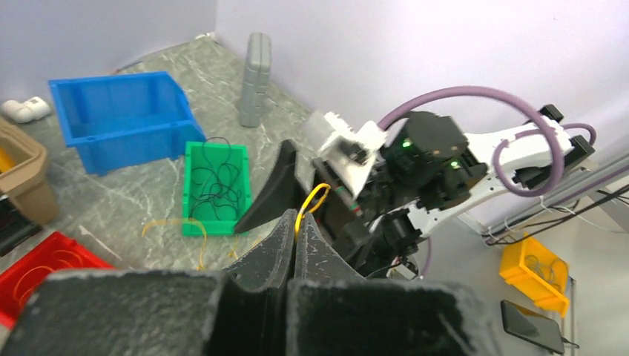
> So how far away from us is the point at 529,294 in this picture in centimeters? No need to be exact. Number only.
80
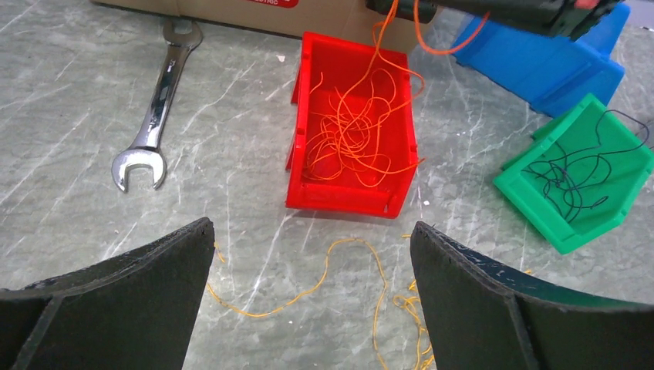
> So how far away from us is the point at 125,48 in this picture in centimeters? No need to be exact. Number only.
38
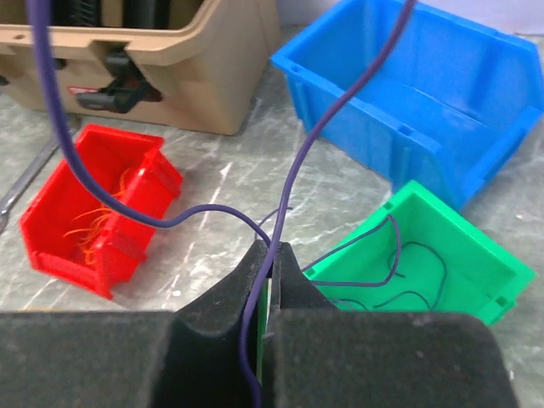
> So how far away from us is the point at 323,230 in this picture in centimeters? No need to be exact. Number only.
41
